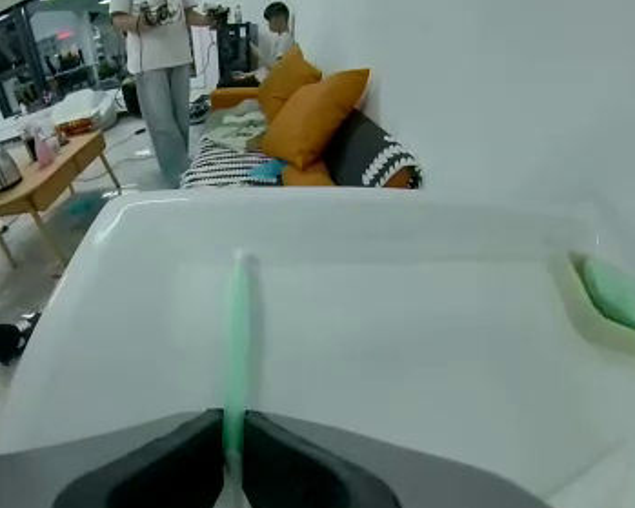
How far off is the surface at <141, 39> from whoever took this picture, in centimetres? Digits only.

108.0

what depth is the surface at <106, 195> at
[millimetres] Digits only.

1535

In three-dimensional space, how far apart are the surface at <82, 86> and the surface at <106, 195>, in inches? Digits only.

123.1

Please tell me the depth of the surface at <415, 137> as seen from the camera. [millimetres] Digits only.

682

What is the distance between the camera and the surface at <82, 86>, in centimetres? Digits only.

279.2

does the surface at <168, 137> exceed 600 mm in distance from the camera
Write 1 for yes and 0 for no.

1

